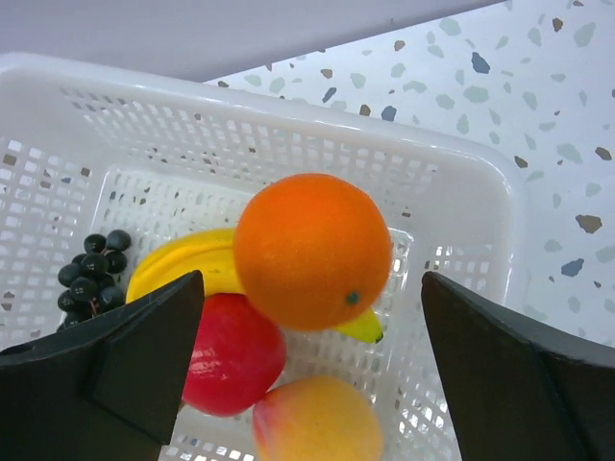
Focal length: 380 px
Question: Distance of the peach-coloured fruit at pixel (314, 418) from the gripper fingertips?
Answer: 11.4cm

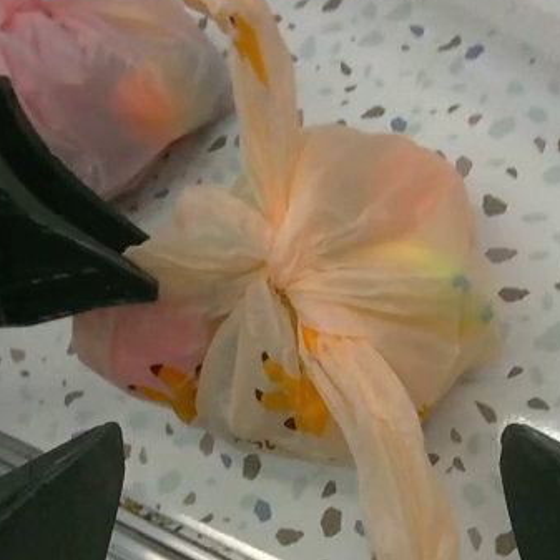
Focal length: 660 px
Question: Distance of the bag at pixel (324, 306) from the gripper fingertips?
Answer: 19.8cm

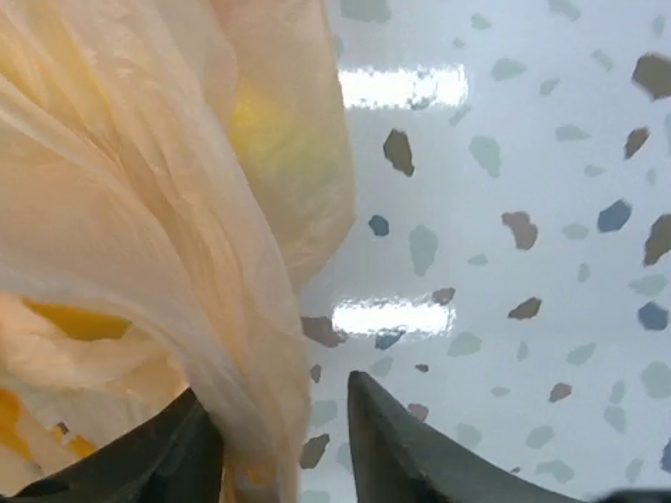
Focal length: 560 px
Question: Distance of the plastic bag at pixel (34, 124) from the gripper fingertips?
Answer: 10.3cm

